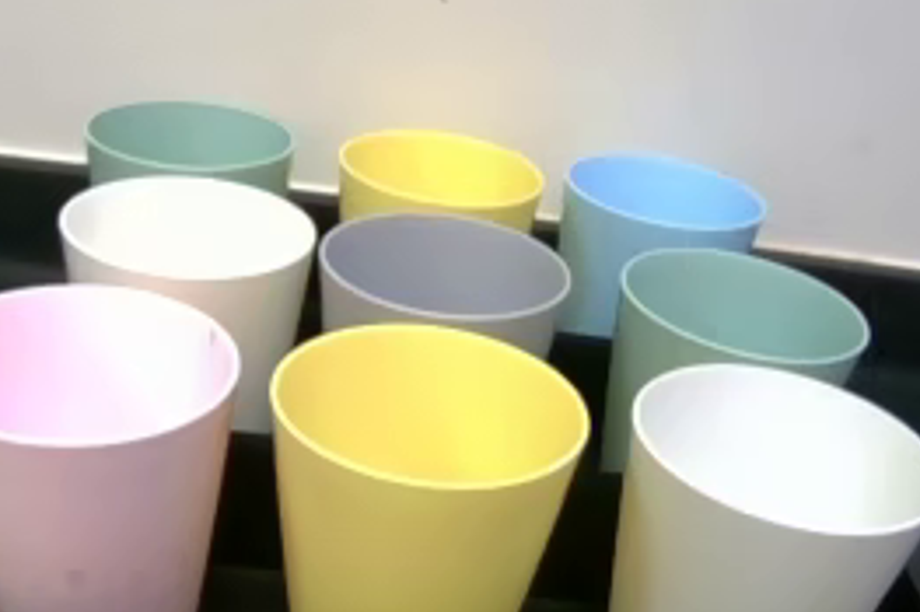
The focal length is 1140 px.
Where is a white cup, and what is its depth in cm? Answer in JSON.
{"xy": [781, 477], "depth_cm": 31.2}
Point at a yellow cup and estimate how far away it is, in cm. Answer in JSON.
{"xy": [432, 424], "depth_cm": 30.3}
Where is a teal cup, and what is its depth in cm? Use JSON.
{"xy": [722, 309], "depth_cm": 37.9}
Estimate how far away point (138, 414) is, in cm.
30.7
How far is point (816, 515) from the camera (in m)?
0.307
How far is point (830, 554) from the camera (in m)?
0.251
